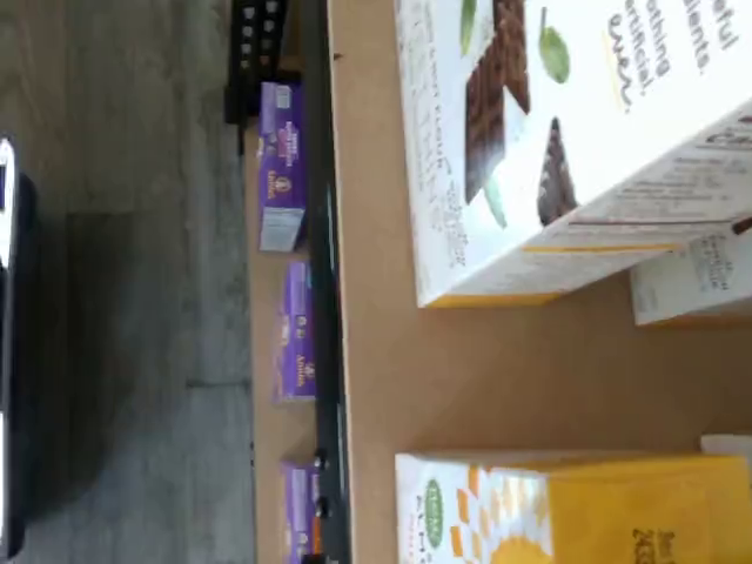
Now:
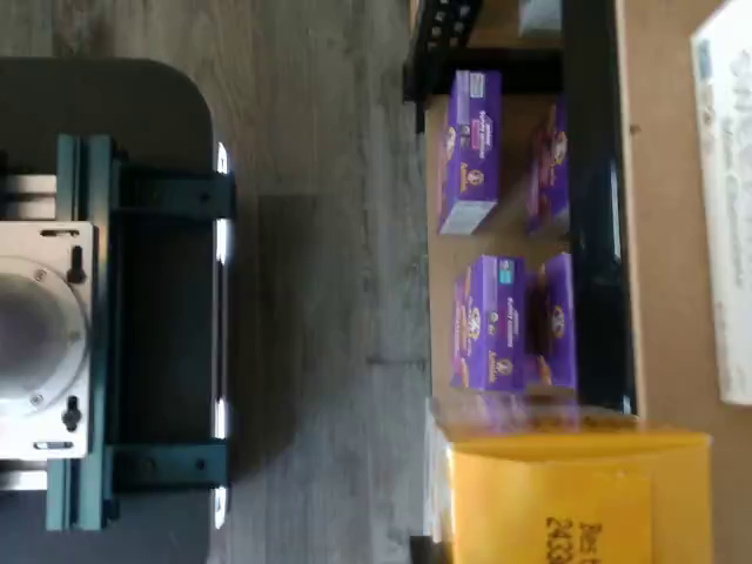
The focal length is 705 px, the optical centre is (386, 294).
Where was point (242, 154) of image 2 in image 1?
[49, 171]
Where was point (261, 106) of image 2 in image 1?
[72, 122]
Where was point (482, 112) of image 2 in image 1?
[288, 122]
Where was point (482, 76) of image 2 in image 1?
[288, 89]
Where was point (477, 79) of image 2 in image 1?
[283, 91]
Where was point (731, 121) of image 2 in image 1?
[412, 39]
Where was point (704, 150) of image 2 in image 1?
[401, 77]
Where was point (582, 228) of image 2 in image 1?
[313, 168]
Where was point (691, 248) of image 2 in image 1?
[392, 167]
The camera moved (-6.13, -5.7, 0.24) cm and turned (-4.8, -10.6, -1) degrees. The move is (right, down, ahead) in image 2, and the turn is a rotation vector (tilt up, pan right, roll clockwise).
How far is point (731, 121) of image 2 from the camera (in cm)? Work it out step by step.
In image 1: (412, 39)
Lens distortion: small
With the camera's turn undone = (412, 39) rotated by (4.8, 10.6, 1) degrees = (554, -36)
Disparity in x = 554 - 731 = -177 px
Pixels from centre = 554 - 386 = 168 px
Depth = (focal length * move right - pixels from centre * move ahead) / disparity = (705 * (-6.13) - 168 * 0.24) / (-177) = (-4321.65 - 40.32) / (-177) = -4361.97 / (-177) = 24.6 cm
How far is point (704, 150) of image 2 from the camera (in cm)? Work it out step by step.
In image 1: (401, 77)
Lens distortion: small
With the camera's turn undone = (401, 77) rotated by (4.8, 10.6, 1) degrees = (541, 6)
Disparity in x = 541 - 704 = -163 px
Pixels from centre = 541 - 386 = 155 px
Depth = (focal length * move right - pixels from centre * move ahead) / disparity = (705 * (-6.13) - 155 * 0.24) / (-163) = (-4321.65 - 37.2) / (-163) = -4358.85 / (-163) = 26.7 cm
